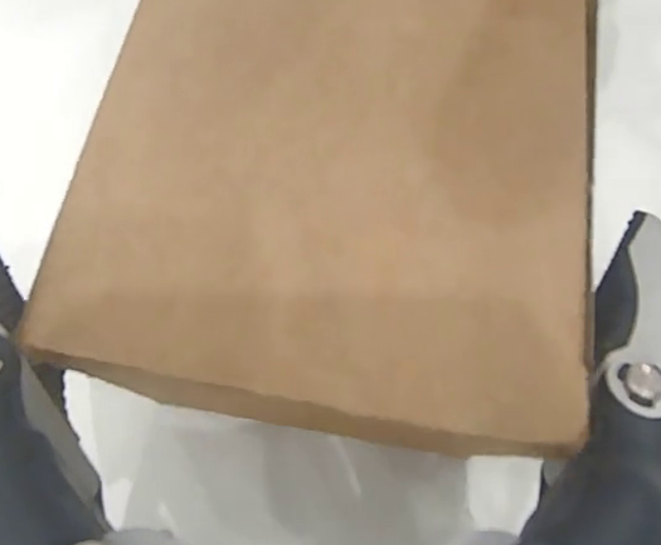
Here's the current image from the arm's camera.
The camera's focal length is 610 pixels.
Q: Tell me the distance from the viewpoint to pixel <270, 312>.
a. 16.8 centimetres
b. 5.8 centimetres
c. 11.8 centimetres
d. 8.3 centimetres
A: d
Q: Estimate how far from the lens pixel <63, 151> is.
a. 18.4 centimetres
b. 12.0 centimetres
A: a
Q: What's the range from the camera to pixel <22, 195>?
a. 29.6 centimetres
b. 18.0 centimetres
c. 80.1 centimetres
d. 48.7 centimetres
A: b
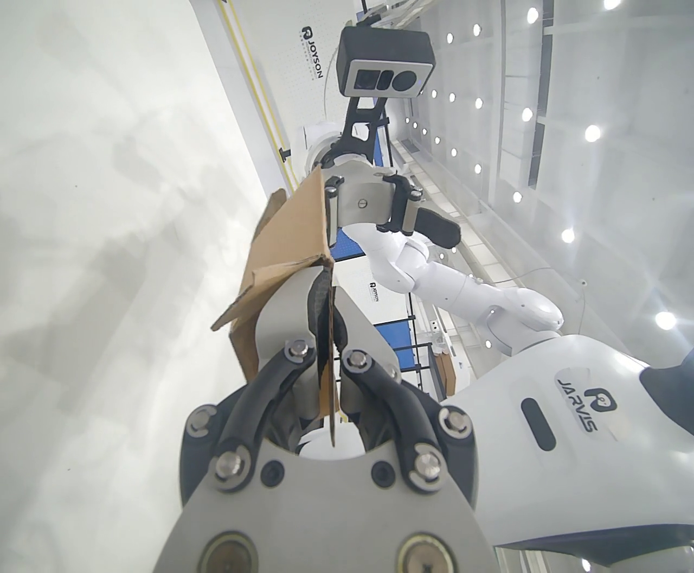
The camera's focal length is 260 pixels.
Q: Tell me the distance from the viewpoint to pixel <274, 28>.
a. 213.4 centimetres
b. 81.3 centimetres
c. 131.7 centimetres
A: a
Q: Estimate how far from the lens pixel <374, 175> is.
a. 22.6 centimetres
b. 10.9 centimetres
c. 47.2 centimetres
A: a
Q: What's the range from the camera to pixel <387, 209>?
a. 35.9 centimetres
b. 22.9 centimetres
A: b
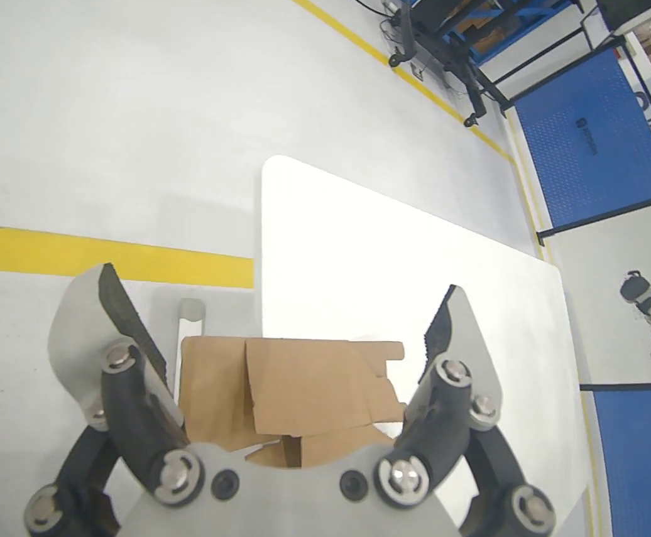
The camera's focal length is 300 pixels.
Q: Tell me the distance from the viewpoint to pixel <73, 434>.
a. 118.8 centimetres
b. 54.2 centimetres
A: b
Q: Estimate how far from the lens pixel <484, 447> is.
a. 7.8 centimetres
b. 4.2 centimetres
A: a
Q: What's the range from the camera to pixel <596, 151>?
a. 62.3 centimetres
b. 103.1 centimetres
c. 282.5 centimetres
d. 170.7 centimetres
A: c
